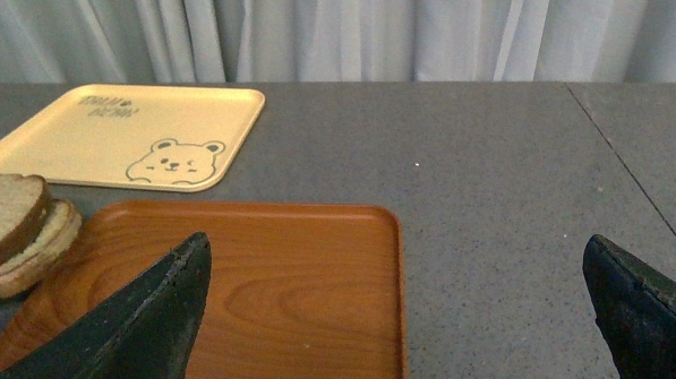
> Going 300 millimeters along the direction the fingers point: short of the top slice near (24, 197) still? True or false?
false
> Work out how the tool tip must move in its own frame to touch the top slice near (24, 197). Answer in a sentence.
You'd move 287 millimeters left, 152 millimeters down and 222 millimeters forward.
